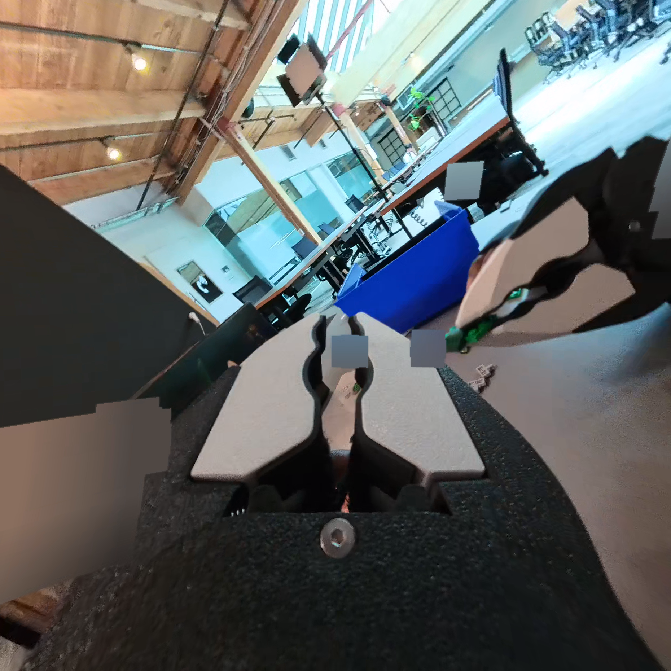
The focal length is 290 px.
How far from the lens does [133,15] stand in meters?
2.74

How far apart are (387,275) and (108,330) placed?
0.39 metres

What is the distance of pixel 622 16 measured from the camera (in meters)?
3.55

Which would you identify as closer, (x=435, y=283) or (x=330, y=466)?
(x=330, y=466)

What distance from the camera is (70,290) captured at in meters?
0.41

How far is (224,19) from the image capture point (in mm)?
3106

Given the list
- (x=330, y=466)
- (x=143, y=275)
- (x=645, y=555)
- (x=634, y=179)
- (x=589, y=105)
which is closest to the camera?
(x=645, y=555)

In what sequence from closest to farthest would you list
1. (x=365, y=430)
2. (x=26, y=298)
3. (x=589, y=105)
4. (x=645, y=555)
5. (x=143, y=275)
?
1. (x=365, y=430)
2. (x=645, y=555)
3. (x=26, y=298)
4. (x=143, y=275)
5. (x=589, y=105)

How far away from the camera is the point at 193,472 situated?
65 millimetres

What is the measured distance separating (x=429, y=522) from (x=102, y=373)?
17.76 inches

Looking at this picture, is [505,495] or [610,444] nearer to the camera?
[505,495]

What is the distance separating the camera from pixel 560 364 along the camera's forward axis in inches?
9.06

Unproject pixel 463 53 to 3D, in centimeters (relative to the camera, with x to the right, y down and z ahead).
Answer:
(220.5, -480.9, 494.4)

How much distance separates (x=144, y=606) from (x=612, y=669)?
0.06m

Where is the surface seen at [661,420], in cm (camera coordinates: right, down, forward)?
(18.4, 4.8, 16.0)

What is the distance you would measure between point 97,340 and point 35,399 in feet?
0.30

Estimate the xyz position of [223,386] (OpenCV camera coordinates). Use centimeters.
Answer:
(-3.3, 1.5, 8.8)

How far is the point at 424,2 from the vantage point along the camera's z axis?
4400 mm

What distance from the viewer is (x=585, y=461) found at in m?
0.17

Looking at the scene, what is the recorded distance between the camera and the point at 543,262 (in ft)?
0.51

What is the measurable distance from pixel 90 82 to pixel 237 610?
4.67 metres

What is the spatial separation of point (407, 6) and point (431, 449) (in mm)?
6791

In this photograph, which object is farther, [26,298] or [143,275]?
[143,275]
